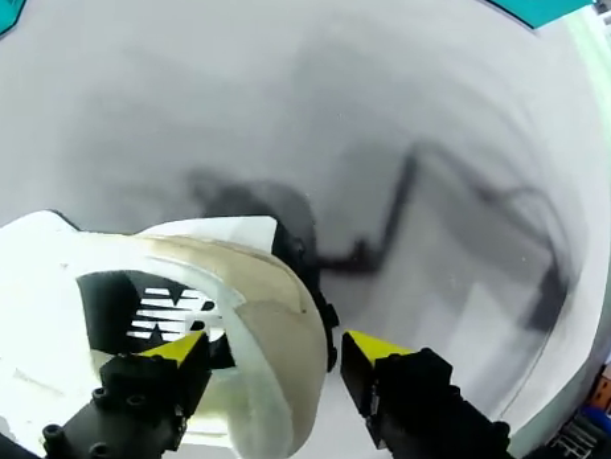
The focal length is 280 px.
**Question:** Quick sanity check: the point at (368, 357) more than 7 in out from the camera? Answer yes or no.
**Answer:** No.

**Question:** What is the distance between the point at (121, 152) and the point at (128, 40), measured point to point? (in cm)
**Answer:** 9

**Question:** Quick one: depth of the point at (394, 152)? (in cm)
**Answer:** 18

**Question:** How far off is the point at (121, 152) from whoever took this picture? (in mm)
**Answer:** 143

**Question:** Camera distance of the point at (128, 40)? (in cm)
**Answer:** 13

